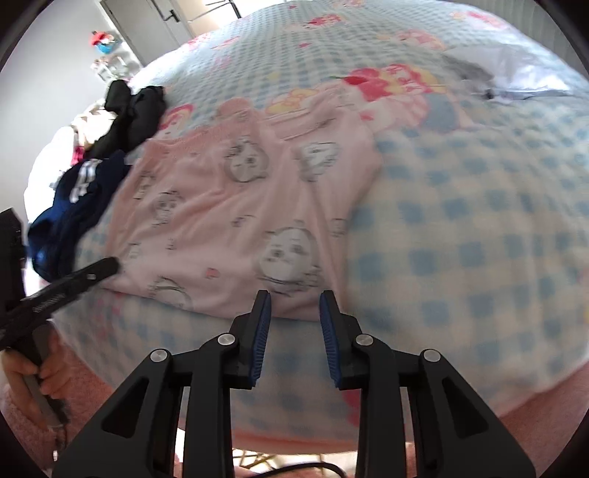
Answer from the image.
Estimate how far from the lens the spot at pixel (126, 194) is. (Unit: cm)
I'd estimate 20.1 cm.
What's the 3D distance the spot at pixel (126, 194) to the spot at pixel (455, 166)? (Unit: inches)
Somewhere around 12.1 in.
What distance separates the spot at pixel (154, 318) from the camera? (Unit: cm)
Estimated at 14.2 cm.
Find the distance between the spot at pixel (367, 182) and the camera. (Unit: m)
Close to 0.135 m.
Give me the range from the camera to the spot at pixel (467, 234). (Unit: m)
Roughly 0.099 m.
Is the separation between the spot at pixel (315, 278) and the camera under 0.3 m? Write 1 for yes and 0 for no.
1
